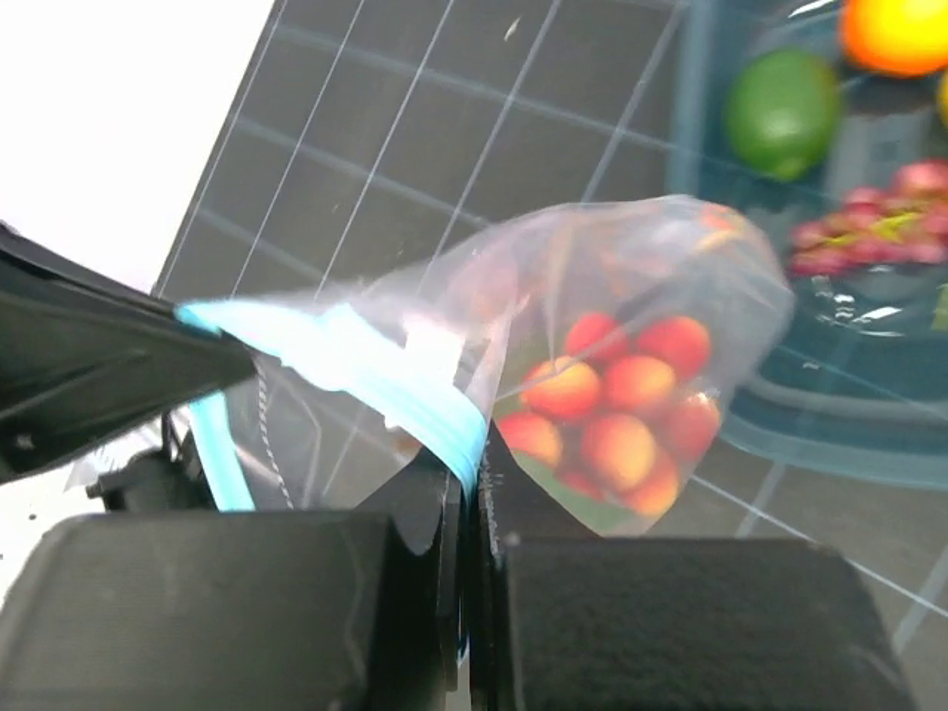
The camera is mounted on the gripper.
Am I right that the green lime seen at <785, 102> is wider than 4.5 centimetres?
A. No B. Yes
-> B. Yes
